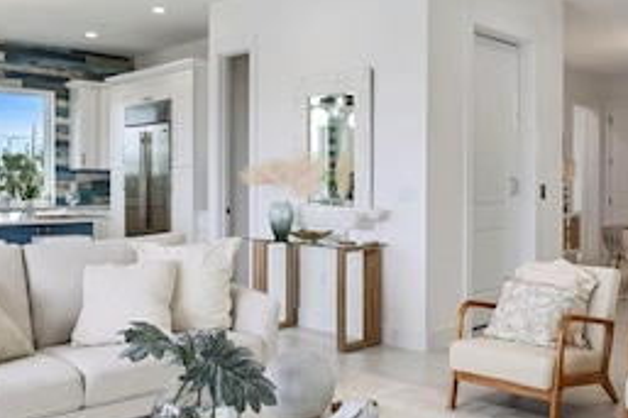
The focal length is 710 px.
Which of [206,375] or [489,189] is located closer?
[206,375]

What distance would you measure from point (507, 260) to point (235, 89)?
11.6ft

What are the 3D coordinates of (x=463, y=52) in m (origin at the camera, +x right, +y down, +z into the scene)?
(1.18, -1.23, 5.39)

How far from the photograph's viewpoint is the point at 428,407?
13.1ft

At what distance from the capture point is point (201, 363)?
2258 millimetres

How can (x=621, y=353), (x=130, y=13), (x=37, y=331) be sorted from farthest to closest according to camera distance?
1. (x=130, y=13)
2. (x=621, y=353)
3. (x=37, y=331)

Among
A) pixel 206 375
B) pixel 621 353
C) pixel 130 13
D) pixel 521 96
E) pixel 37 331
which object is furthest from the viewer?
pixel 130 13

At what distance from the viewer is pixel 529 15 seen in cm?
603

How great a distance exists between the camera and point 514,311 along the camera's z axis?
152 inches

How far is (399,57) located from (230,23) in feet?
7.79

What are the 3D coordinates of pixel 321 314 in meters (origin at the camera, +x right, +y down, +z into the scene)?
(0.10, 0.85, 6.00)

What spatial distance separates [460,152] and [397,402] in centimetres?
212

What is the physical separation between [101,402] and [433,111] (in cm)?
302

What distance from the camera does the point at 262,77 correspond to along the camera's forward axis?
6.70 metres

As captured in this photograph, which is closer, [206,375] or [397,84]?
[206,375]

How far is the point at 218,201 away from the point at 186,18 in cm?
213

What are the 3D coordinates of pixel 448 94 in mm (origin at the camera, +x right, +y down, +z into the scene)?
(1044, -884, 5311)

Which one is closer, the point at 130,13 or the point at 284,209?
the point at 284,209

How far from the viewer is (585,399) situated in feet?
13.3

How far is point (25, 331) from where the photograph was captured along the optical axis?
3782 millimetres

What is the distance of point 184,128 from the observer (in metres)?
8.17

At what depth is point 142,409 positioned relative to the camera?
352 cm

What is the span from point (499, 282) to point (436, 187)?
1.26m
